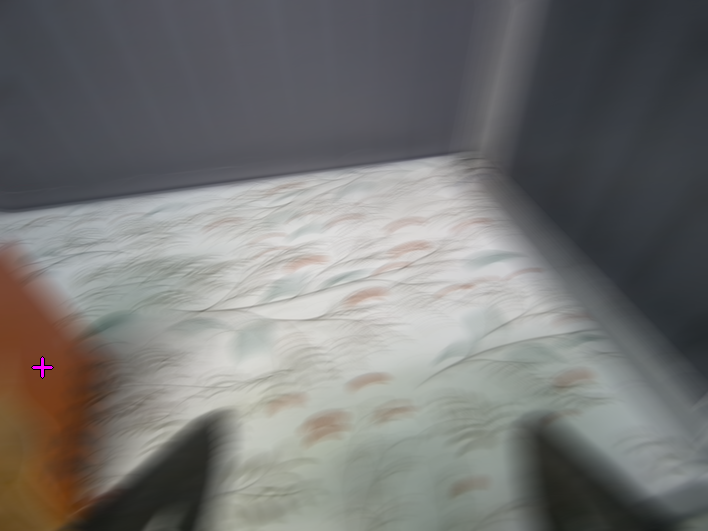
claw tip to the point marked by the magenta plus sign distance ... 0.183 metres
